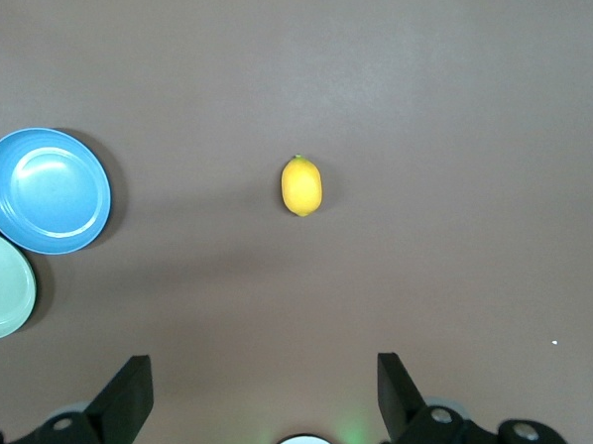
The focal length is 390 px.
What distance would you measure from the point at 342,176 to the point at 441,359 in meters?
0.378

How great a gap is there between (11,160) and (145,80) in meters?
0.246

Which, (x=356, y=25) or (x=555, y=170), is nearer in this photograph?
(x=356, y=25)

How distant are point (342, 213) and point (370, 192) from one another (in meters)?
0.056

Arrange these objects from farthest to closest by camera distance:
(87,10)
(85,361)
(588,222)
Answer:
(85,361), (588,222), (87,10)

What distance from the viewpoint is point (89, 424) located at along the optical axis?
10.4cm

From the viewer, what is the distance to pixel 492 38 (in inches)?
22.35

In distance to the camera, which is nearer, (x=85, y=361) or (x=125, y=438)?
(x=125, y=438)

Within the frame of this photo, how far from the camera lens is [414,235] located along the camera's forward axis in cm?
63.8

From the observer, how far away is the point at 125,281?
2.132ft

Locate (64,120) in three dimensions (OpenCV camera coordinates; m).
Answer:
(-0.361, -0.158, 0.587)

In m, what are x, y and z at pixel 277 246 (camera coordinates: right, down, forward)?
(-0.032, 0.040, 0.639)

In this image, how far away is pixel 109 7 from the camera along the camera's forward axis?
1.806 feet

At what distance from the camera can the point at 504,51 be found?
573 millimetres

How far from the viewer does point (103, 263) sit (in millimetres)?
642

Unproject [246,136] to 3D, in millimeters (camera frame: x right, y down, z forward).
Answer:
(-78, -134, 597)

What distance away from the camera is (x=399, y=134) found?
599 mm

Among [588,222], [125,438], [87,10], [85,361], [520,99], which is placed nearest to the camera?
[125,438]

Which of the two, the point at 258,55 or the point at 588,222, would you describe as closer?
the point at 258,55

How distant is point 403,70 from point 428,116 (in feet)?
0.262

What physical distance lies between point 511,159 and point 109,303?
0.710 m

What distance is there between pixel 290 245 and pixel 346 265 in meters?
0.101

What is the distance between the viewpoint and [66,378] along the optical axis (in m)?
0.691
